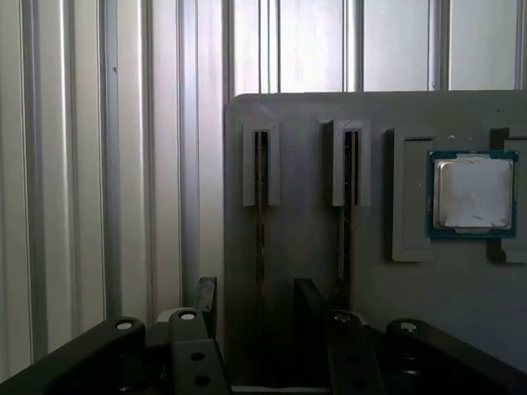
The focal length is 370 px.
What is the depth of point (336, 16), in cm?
16.9
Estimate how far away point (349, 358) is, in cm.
8.7
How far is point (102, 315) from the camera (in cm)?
18.3
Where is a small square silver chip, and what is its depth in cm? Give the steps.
Position in the image: (472, 181)
Edge pixels: (472, 230), (474, 154)
Apparent size = √((474 − 472)² + (230 − 154)²) = 76 px
Actual size ≈ 3.2 cm
Depth = focal length × actual size ÷ apparent size = 370 × 3.2 ÷ 76 = 15.6 cm
